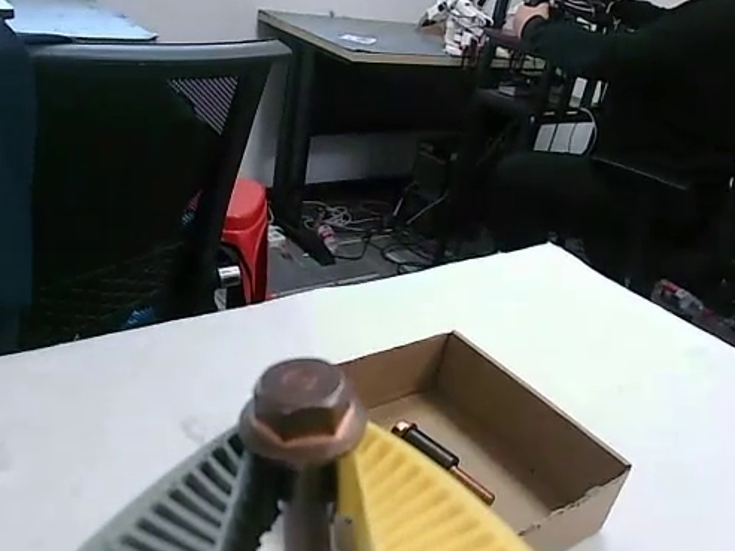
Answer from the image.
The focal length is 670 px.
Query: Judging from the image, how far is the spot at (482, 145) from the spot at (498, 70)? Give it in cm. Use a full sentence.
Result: Between the spot at (482, 145) and the spot at (498, 70), the distance is 23.9cm.
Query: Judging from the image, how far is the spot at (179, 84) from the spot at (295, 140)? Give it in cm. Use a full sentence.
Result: Between the spot at (179, 84) and the spot at (295, 140), the distance is 173.0cm.
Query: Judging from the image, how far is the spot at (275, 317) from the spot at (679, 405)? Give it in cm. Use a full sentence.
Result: Between the spot at (275, 317) and the spot at (679, 405), the distance is 32.5cm.
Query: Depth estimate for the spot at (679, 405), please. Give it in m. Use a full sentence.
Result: The camera is separated from the spot at (679, 405) by 0.532m.
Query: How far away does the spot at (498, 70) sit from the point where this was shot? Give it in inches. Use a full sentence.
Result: The z-distance from the camera to the spot at (498, 70) is 86.3in.
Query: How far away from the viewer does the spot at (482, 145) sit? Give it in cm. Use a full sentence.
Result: From the viewpoint of this photo, the spot at (482, 145) is 228.3cm away.
